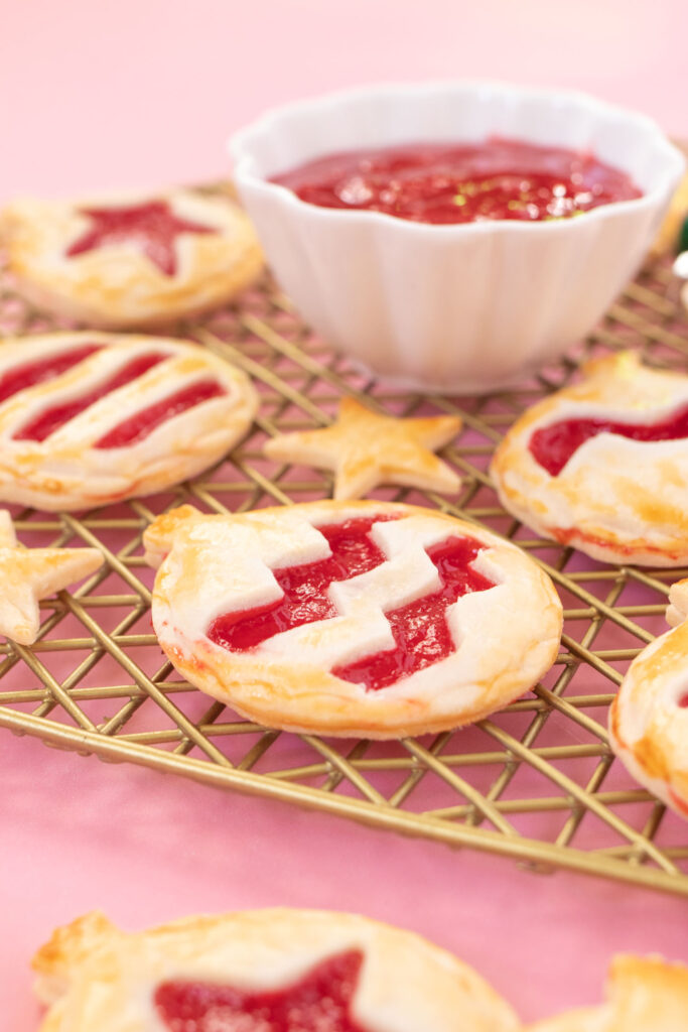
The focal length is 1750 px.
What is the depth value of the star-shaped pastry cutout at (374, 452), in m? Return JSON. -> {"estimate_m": 0.425}
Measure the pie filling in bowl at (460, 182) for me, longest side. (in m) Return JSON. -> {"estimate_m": 0.096}
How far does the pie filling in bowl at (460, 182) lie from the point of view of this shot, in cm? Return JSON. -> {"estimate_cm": 45.2}
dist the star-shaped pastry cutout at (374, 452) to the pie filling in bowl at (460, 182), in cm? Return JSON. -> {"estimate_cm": 7.9}
